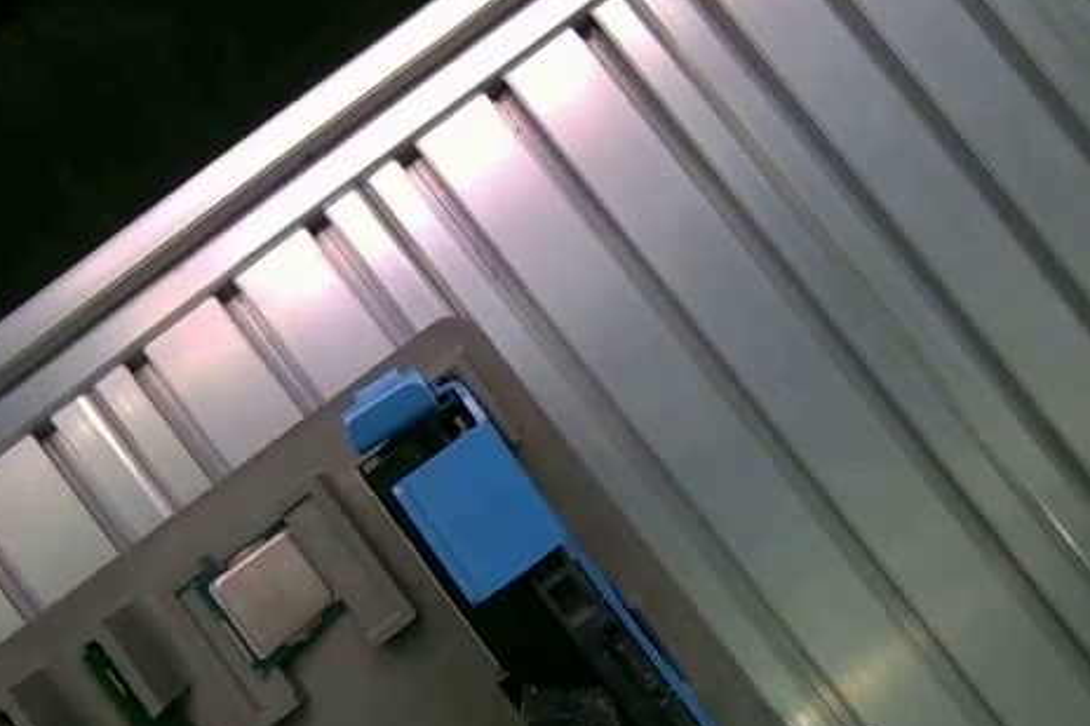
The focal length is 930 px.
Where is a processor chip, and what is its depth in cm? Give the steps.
Location: (271, 597)
Edges: (242, 555), (300, 635)
Span in the image = sqrt((300 - 242)^2 + (635 - 555)^2) = 99 px
Actual span: about 3.2 cm
Distance from the camera = focal length * actual span / span in the image = 930 * 3.2 / 99 = 30.1 cm
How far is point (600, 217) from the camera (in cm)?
33.0
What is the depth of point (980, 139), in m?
0.331
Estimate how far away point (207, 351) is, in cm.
32.2
